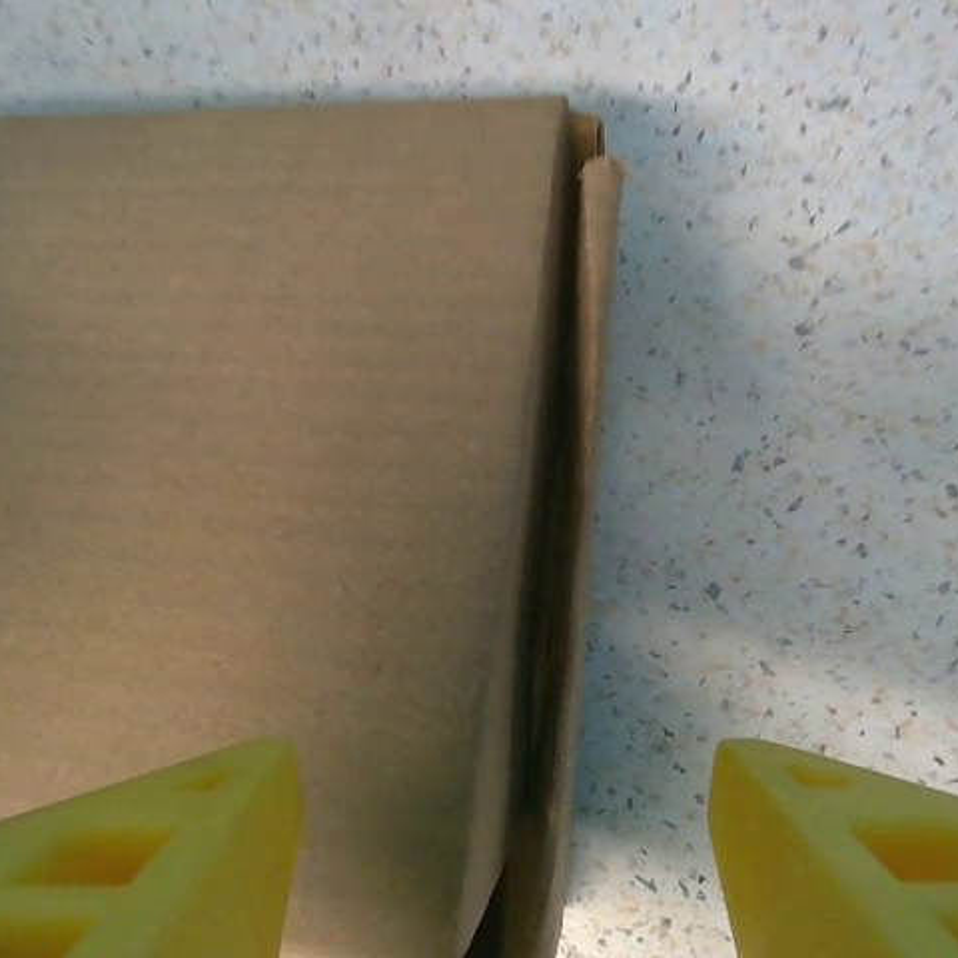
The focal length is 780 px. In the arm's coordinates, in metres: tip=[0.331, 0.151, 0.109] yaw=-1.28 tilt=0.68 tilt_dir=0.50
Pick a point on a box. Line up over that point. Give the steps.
Box: pixel (224, 394)
Going straight down, the gripper lands at: (561, 719)
Gap right in the picture ≈ -0.059 m
Gap up in the picture ≈ 0.064 m
Picture right, in the arm's axes = (cos(yaw), sin(yaw)) = (cos(-1.28), sin(-1.28)) = (0.287, -0.958)
Picture up, in the arm's axes = (-sin(yaw), cos(yaw)) = (0.958, 0.287)
Move = gap right × picture right + gap up × picture up = -0.059 × (0.287, -0.958) + 0.064 × (0.958, 0.287) = (0.044, 0.075) m
Goal = tip + move = (0.331, 0.151) + (0.044, 0.075) = (0.375, 0.226) m
Distance to move = √(0.044² + 0.075²) = 0.087 m
Lined up already (within 0.02 m)? 0.087 ≥ 0.02, so no
